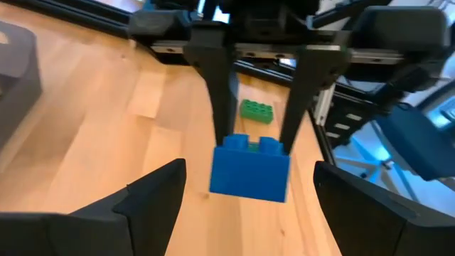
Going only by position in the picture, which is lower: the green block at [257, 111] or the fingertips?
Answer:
The fingertips are lower in the picture.
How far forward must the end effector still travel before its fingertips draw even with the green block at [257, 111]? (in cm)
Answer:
Roughly 34.2cm ahead of the tips.
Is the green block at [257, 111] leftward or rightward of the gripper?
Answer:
Hmm, right.
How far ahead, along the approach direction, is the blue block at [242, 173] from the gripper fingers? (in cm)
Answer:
Still 1.6cm.
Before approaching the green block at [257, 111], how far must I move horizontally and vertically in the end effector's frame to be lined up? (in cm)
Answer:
The gripper should go 4.2cm right and 6.4cm down.
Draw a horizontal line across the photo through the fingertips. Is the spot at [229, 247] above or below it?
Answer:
The spot at [229, 247] appears below the fingertips in the photo.
